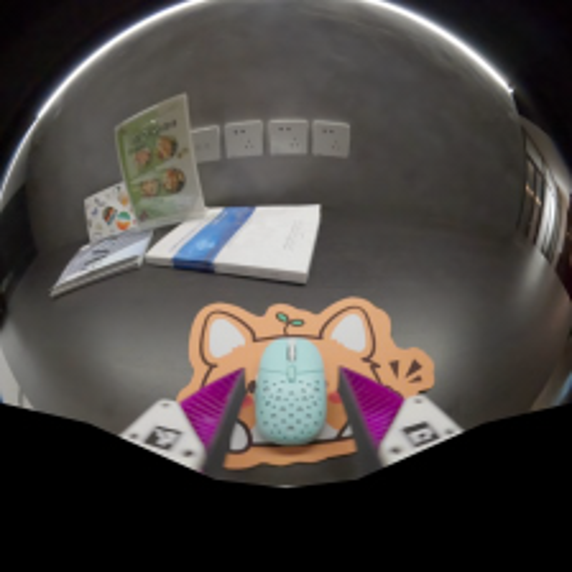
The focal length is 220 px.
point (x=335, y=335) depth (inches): 9
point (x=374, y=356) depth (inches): 8
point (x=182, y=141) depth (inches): 14
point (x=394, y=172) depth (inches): 18
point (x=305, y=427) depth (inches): 5
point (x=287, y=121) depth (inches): 16
